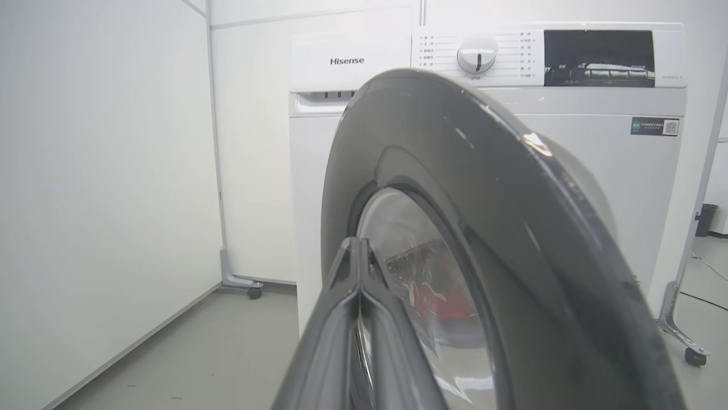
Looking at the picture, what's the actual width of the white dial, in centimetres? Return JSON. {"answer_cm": 5.0}
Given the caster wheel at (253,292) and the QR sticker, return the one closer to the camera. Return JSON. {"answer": "QR sticker"}
